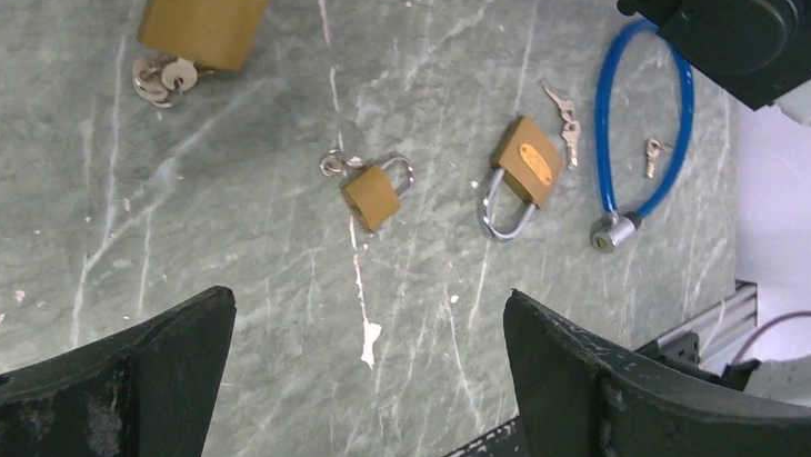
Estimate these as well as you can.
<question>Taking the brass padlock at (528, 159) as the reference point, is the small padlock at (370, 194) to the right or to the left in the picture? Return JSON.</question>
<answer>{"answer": "left"}</answer>
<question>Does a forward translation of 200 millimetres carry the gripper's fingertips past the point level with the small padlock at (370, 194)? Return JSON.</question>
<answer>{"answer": true}</answer>
